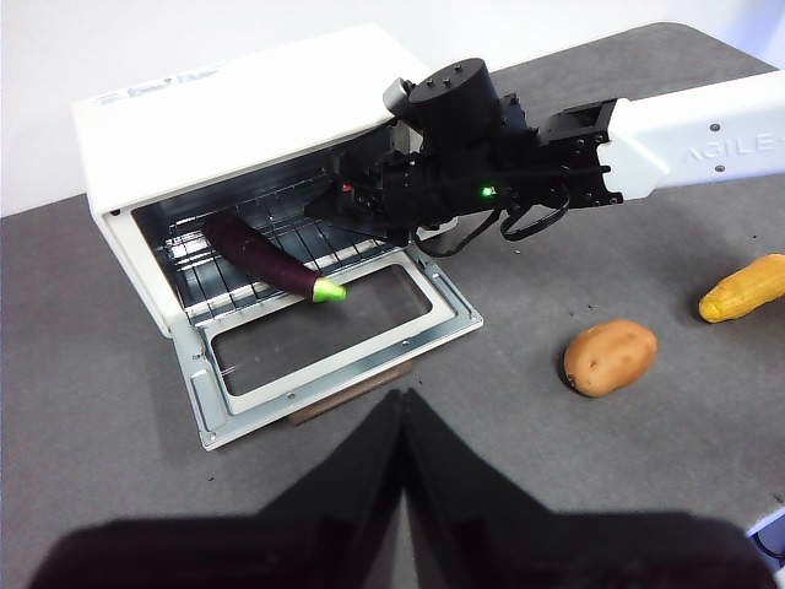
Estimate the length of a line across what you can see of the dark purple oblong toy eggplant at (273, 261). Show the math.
Real size ≈ 3.6 cm
Edge pixels: (262, 279), (281, 250)
Size in pixels = √((281 - 262)² + (279 - 250)²) = 35 px
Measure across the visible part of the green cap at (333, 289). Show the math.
Real size ≈ 3.2 cm
Edge pixels: (313, 289), (345, 289)
Size in pixels = 345 - 313 = 32 px
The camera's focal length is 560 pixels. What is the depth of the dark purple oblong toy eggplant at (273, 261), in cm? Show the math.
Distance from the camera = focal length · real size / size in pixels = 560 · 3.6 / 35 = 57.6 cm
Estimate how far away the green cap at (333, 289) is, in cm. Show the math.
Distance from the camera = focal length · real size / size in pixels = 560 · 3.2 / 32 = 56.0 cm
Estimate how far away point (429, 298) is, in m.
0.59
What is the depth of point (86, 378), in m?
0.60
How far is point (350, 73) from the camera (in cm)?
59.9
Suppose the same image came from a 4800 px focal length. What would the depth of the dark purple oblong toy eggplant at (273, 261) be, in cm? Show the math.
Distance from the camera = focal length · real size / size in pixels = 4800 · 3.6 / 35 = 493.7 cm
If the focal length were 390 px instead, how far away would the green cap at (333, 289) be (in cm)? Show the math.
Distance from the camera = focal length · real size / size in pixels = 390 · 3.2 / 32 = 39.0 cm
